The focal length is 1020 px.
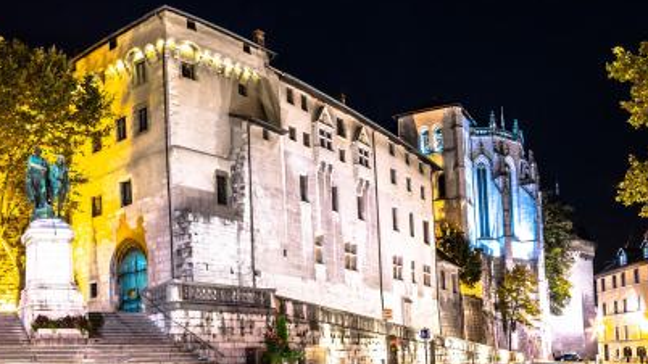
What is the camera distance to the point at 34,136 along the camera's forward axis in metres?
45.4

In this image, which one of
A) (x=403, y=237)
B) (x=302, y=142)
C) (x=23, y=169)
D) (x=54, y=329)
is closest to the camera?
(x=54, y=329)

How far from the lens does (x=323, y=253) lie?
59.2 meters

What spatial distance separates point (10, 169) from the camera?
147 feet

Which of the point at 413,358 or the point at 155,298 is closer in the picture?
the point at 155,298

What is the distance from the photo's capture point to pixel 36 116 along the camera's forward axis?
1785 inches

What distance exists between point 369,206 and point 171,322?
30048 mm

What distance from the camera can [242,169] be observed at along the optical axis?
52.6 metres

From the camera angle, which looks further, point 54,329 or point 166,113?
point 166,113

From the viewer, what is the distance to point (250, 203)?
5253 cm

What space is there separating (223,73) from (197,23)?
3042 millimetres

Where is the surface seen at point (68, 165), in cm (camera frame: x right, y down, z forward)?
(-1148, -76, 4566)

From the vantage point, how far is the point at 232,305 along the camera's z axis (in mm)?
40548

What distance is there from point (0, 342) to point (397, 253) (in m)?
39.0

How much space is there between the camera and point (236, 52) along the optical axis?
53996 millimetres

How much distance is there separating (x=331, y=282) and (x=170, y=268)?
13812 millimetres

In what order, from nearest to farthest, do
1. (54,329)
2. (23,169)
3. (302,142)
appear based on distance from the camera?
(54,329)
(23,169)
(302,142)

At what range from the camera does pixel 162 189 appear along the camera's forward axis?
48980 millimetres

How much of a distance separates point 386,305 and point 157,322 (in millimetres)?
29556

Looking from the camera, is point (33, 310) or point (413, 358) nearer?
point (33, 310)

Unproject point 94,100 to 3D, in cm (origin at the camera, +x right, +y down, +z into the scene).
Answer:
(-1129, -400, 4999)

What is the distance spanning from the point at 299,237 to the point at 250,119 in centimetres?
775

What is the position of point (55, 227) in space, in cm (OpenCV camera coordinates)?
(-980, 168, 3710)
